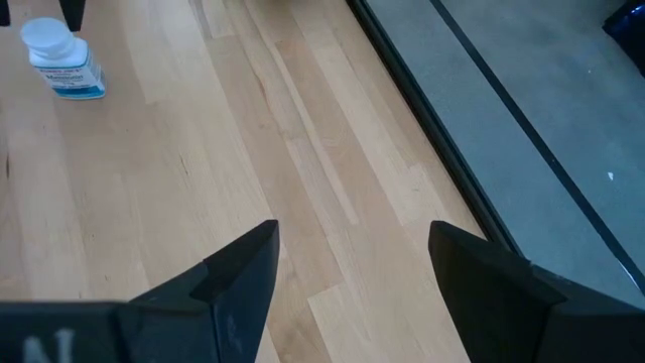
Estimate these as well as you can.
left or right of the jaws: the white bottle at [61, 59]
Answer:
I'm going with left.
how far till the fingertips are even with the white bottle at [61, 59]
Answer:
The white bottle at [61, 59] is 255 millimetres ahead.
